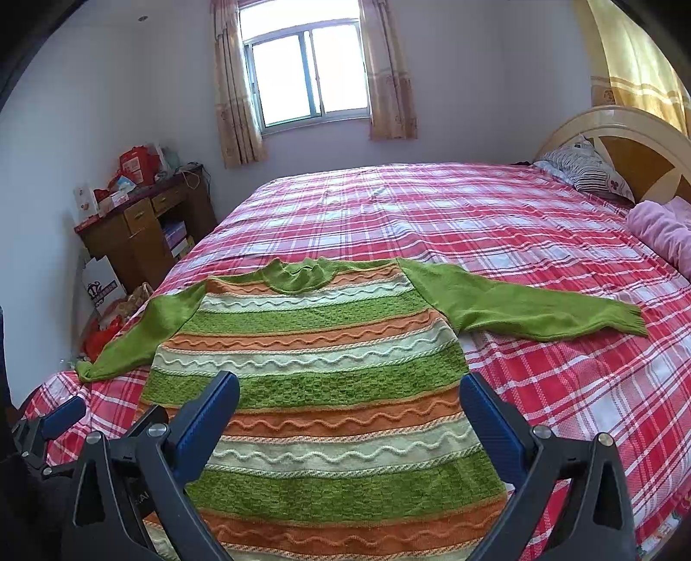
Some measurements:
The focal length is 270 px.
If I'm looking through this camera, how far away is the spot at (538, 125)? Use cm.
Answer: 138.3 cm
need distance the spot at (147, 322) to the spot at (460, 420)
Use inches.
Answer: 19.4 in
